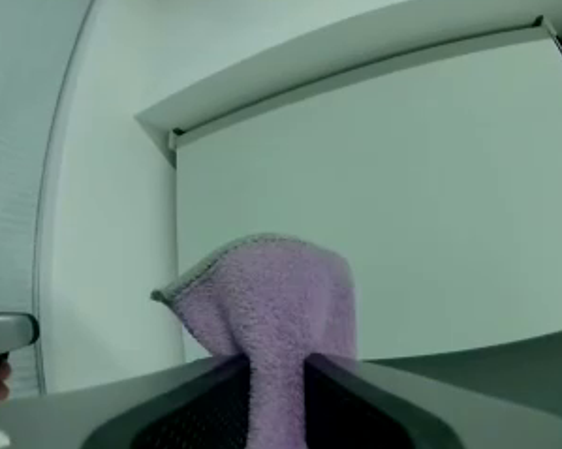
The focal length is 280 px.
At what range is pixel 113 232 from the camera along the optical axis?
2.521 feet

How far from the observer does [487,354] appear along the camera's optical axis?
373mm

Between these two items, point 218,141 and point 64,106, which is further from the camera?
point 218,141

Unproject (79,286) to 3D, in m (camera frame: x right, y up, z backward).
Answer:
(-0.515, -0.160, -0.635)

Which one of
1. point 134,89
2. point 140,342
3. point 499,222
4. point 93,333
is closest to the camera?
point 499,222

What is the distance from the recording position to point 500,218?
558 millimetres

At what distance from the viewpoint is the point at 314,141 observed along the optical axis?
781 millimetres

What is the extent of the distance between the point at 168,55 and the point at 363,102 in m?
0.73

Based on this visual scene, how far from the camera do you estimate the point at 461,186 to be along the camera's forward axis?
606 millimetres

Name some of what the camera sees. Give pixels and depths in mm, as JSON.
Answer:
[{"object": "cloth", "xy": [271, 387], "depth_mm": 104}]

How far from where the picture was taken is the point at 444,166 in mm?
629

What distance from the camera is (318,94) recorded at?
803mm

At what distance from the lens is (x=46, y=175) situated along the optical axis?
24.09 inches

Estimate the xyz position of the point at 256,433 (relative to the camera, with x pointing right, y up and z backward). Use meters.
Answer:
(-0.010, -0.086, -0.102)

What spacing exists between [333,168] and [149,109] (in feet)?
2.18

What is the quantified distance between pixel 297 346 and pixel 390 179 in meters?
0.65

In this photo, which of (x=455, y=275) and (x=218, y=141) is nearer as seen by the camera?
(x=455, y=275)

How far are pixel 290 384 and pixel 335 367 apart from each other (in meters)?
0.02
